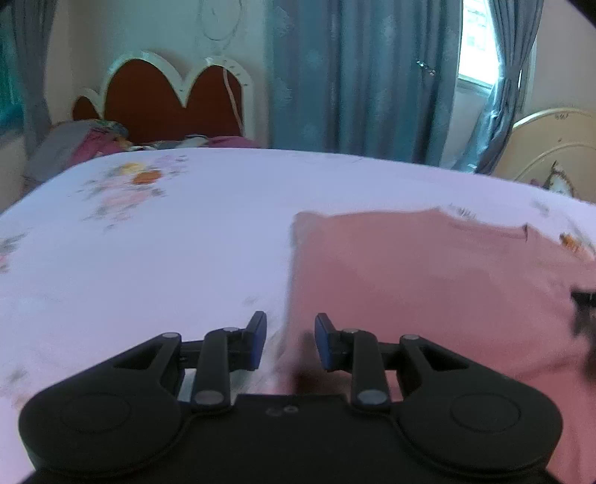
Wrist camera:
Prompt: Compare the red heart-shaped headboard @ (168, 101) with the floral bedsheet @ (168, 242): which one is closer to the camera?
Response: floral bedsheet

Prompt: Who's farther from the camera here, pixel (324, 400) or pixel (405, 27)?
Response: pixel (405, 27)

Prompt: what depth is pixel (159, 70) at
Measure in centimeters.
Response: 114.2

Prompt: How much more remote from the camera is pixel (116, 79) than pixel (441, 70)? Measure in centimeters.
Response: 28.1

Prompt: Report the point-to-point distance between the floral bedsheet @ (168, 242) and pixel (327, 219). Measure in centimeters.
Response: 18.0

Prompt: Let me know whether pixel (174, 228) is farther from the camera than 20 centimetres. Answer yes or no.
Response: yes

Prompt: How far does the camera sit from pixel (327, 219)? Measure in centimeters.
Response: 31.5

